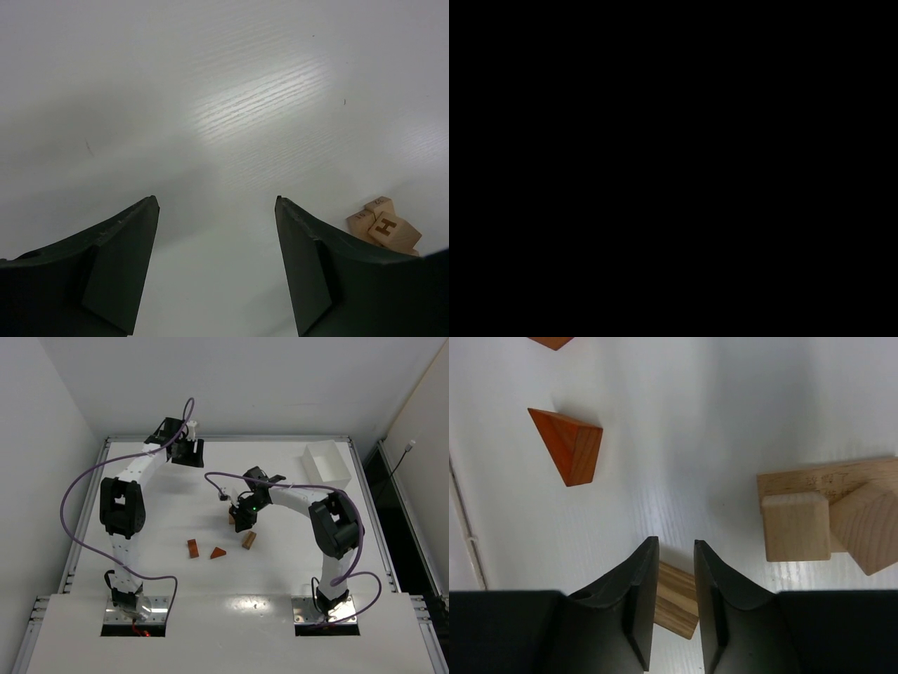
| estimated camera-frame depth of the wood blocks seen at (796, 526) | 132 mm |
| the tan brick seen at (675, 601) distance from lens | 177 mm |
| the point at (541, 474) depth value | 224 mm |
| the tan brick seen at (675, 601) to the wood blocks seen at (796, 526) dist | 90 mm |
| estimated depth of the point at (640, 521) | 205 mm |
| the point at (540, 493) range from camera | 228 mm |
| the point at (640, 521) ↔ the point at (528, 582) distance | 133 mm |
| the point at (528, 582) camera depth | 252 mm |
